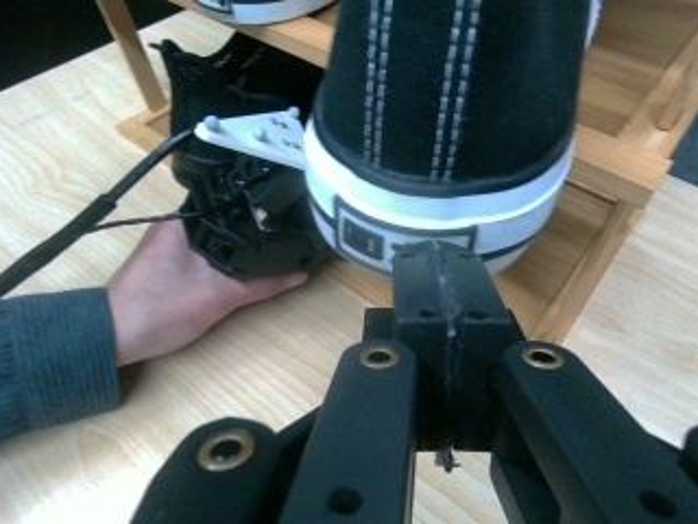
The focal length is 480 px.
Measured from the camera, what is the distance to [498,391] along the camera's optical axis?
76 mm

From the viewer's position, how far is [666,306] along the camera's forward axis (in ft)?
1.104

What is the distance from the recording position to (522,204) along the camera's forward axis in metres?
0.134

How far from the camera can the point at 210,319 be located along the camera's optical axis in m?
0.306

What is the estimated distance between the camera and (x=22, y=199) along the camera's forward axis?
45.2 cm

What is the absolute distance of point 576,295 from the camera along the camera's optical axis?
0.268 meters

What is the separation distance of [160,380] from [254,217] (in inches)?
5.32

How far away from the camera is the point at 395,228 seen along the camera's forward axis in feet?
0.465

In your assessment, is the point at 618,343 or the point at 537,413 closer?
the point at 537,413

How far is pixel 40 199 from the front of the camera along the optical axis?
45.0cm

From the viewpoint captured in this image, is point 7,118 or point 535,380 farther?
point 7,118

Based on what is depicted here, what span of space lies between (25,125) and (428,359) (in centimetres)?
58.8

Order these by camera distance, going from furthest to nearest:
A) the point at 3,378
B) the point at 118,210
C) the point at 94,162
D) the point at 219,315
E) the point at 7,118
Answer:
the point at 7,118 > the point at 94,162 > the point at 118,210 > the point at 219,315 > the point at 3,378

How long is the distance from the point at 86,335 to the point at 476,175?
23.9 centimetres

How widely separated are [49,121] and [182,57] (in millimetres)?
272

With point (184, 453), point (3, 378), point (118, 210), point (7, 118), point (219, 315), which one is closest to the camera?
point (184, 453)

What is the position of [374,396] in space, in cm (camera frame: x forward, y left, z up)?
(6.5, -0.4, -1.8)

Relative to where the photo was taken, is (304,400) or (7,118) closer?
(304,400)

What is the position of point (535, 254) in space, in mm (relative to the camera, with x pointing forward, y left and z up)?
(369, -149, 6)

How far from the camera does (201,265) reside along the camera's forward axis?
0.305 meters

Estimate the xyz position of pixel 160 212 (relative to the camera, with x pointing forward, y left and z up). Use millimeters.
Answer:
(431, 165, 43)

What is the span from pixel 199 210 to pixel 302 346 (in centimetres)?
12.0

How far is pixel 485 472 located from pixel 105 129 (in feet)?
1.589
